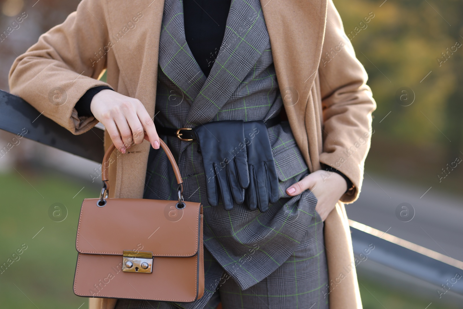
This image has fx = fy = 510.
Q1. Depth estimate for the suit belt, please.
A1. Depth: 95.8cm.

Q2. Camera distance of the handbag flap?
A2. Estimated at 87.6cm.

Q3. Find the depth of pixel 224,104.
A3. 96.2cm.

Q4. What is the distance between the camera and the black leather glove near 260,167?
A4. Depth: 94.4cm.

Q5. depth of the gold metal clasp near 137,261
A5. Roughly 86.4cm.

Q6. The suit belt near 193,135 to the black leather glove near 260,167, how far?
A6. Best guess: 13.9cm.

Q7. Does pixel 315,157 lie beyond 58cm of the camera?
A7. Yep

Q8. What is the distance between the camera and the brown leather handbag?
A8. About 86.9cm from the camera.

